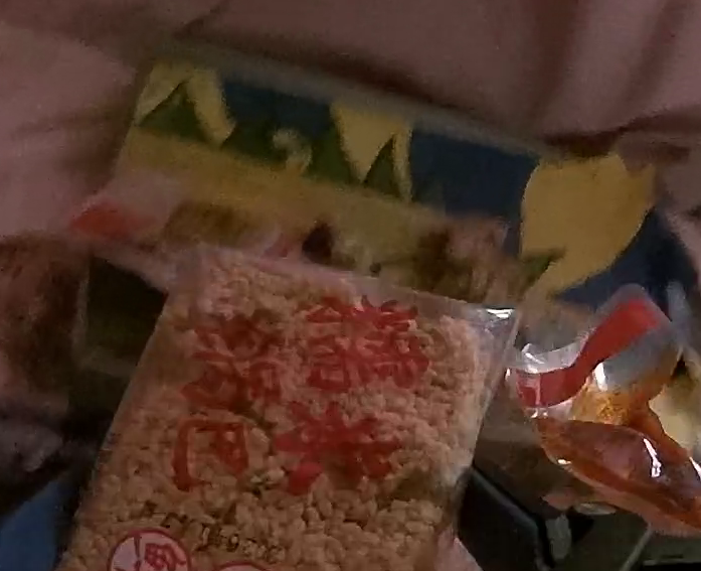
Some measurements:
1. Which of pixel (337, 112) and pixel (304, 339) is at the greater distance from the camera?
Pixel (337, 112)
2. the camera and pixel (143, 436) more than 10 cm apart? Answer yes or no.
Yes
3. distance from camera to pixel (190, 353)?
14.9 cm
4. Estimate the camera's range to pixel (266, 514).
13.3 cm
5. Estimate how far pixel (190, 353) lies from pixel (304, 339) in the physical scene.
2.4 cm
6. Is pixel (277, 292) at a shallower depth than pixel (141, 552)? Answer yes or no.
No
